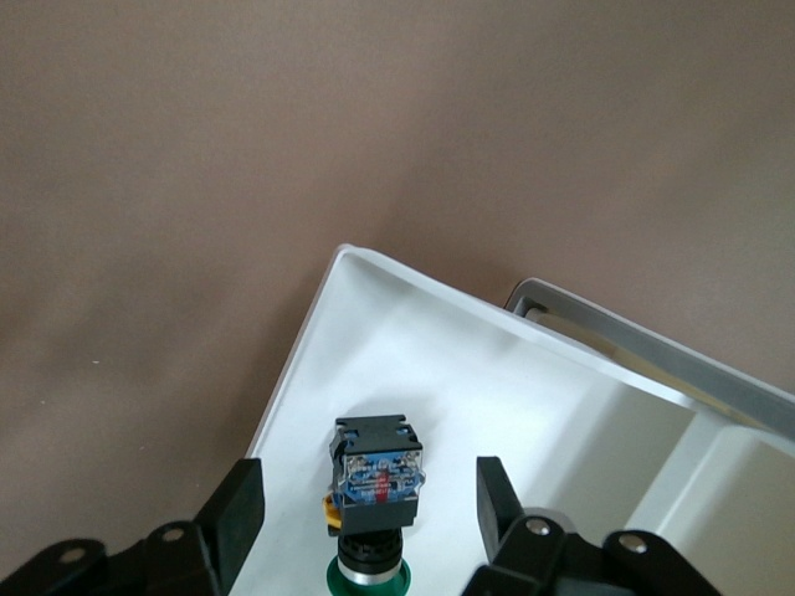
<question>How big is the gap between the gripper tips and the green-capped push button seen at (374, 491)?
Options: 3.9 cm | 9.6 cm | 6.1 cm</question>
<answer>3.9 cm</answer>
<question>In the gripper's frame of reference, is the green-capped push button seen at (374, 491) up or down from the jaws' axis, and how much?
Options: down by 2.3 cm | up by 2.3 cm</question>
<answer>down by 2.3 cm</answer>
